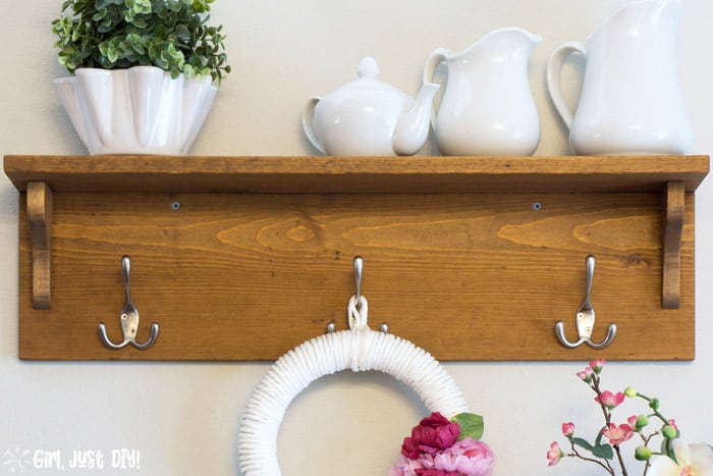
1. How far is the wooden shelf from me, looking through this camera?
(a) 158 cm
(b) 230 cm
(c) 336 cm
(a)
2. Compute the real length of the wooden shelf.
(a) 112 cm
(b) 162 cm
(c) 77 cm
(c)
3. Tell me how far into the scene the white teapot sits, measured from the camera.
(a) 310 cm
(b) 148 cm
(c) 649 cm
(b)
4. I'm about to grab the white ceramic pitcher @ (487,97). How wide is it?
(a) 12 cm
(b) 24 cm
(a)
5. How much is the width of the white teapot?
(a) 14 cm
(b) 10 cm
(a)
